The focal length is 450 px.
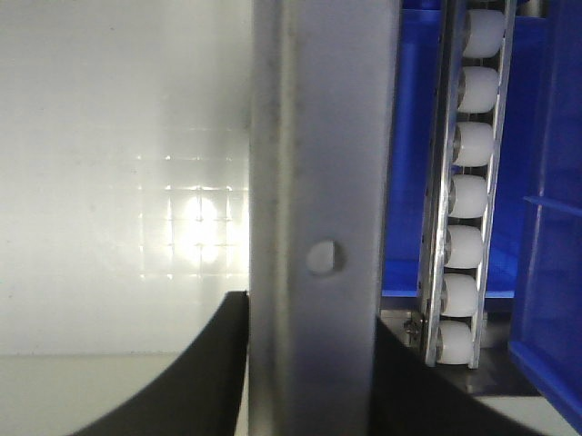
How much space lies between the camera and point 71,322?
275mm

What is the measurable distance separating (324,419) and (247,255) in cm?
21.1

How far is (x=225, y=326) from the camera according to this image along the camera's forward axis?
0.10 meters

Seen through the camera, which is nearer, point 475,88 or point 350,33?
point 350,33

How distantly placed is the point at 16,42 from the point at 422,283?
297mm

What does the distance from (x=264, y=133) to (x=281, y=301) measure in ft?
0.09

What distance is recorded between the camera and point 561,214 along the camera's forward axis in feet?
0.85

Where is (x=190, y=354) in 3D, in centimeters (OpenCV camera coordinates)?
(-1.9, 2.8, 8.5)

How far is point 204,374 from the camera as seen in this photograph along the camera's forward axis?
0.08 m

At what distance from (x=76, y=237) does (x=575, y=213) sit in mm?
281

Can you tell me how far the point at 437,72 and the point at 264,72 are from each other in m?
0.26

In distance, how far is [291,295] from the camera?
7.5 centimetres

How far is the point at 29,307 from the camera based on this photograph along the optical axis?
0.27m

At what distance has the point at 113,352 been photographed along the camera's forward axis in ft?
0.91

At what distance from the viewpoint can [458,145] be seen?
29.0cm

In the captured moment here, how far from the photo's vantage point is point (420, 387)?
0.07 meters

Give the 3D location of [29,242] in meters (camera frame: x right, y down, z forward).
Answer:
(-0.155, 0.023, 0.271)

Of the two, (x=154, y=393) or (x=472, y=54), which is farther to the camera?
(x=472, y=54)

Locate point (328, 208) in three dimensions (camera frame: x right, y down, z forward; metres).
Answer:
(0.006, 0.001, 0.072)

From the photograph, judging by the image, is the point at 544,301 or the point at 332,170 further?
the point at 544,301

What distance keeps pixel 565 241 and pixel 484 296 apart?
0.228 feet
